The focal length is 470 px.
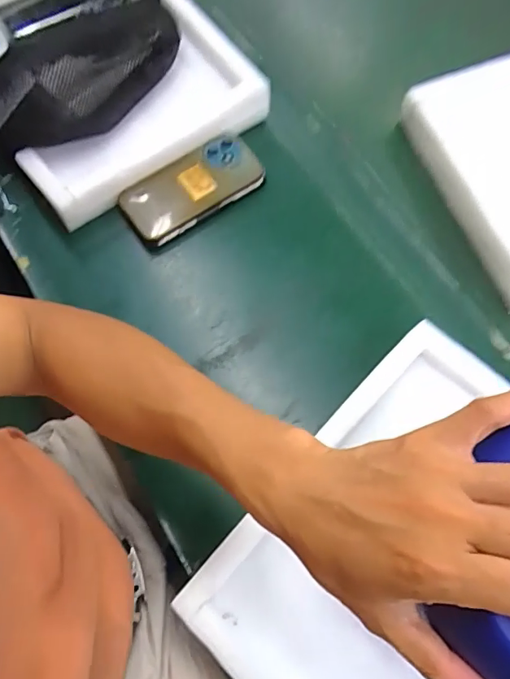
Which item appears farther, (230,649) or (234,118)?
(234,118)

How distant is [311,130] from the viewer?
0.592 meters

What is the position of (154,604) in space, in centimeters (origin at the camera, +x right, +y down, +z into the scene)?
(-10.5, 27.6, 46.7)

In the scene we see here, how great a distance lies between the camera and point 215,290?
51.7 centimetres

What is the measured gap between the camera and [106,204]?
0.541 metres

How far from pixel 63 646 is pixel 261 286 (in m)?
0.368

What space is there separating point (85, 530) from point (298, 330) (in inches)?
11.47

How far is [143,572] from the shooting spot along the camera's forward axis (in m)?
0.480

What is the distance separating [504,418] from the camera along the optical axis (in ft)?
0.744

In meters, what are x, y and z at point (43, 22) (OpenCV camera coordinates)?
(-0.273, -0.407, 0.621)

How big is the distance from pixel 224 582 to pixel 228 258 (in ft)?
1.064

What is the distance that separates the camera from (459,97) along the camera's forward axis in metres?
0.627

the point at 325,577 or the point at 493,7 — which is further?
the point at 493,7

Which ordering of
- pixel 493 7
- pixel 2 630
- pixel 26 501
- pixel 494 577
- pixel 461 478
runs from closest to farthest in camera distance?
pixel 494 577 < pixel 461 478 < pixel 2 630 < pixel 26 501 < pixel 493 7

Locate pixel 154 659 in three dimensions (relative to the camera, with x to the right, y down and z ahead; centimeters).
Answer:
(-10.0, 32.0, 44.5)

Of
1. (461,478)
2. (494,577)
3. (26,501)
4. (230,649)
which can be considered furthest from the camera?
(230,649)

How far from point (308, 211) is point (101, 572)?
16.49 inches

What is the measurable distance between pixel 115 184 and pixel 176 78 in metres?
0.172

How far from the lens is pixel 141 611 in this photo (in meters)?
0.462

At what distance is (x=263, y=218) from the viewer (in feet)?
1.760

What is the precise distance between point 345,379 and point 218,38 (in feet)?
1.407

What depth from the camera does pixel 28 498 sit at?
13.70 inches

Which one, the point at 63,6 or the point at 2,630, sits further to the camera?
the point at 63,6
